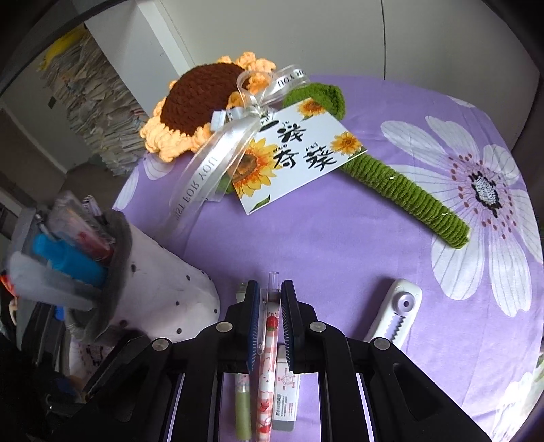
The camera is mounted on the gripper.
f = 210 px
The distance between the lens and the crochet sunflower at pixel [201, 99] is 19 cm.
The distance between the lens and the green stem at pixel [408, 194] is 13 cm.
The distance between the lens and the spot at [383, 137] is 18 cm.
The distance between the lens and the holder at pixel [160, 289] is 9 cm.
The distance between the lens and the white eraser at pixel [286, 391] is 10 cm.
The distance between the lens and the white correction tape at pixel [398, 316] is 10 cm.
